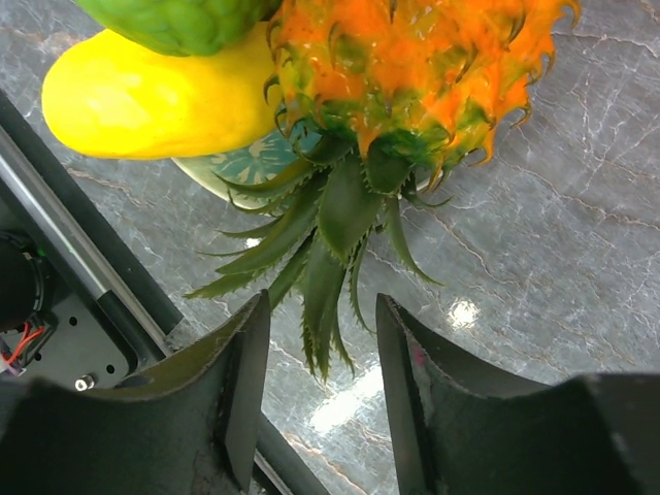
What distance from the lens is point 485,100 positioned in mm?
123

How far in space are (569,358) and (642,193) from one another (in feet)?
0.30

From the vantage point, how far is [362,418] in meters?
0.24

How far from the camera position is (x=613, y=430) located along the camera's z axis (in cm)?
3.2

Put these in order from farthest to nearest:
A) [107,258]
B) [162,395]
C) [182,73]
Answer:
[107,258]
[182,73]
[162,395]

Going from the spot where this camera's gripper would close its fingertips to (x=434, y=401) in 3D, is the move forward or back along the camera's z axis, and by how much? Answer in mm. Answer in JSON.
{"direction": "back", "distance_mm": 80}

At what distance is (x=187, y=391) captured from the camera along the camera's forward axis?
6.6cm

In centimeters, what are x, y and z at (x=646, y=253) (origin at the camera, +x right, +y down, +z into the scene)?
(15.9, 0.2, 20.0)

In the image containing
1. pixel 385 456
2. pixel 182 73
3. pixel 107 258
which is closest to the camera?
pixel 182 73

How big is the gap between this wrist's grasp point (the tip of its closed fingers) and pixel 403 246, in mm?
42

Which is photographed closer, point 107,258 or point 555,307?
point 555,307

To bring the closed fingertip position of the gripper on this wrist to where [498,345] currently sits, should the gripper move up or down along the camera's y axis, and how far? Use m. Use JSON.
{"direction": "down", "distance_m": 0.032}

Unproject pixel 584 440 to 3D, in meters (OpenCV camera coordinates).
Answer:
(0.023, 0.017, 0.035)

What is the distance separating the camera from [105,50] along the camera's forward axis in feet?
0.54

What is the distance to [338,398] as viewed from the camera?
0.24 m

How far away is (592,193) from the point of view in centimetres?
20.2

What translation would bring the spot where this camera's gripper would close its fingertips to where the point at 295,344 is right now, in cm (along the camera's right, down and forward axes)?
(-1.8, 3.7, 9.4)

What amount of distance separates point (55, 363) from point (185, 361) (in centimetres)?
24.4

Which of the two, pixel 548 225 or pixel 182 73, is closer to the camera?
pixel 182 73

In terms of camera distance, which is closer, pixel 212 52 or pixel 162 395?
pixel 162 395

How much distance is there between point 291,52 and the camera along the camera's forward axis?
13.0cm

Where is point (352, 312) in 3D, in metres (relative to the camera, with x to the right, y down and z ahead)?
(0.014, 0.037, 0.234)

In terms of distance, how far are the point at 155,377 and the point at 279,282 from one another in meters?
0.09

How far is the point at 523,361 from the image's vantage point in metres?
0.22

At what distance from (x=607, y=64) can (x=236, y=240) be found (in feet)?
0.71

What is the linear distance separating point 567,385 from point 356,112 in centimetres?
10.7

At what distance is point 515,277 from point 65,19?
314 millimetres
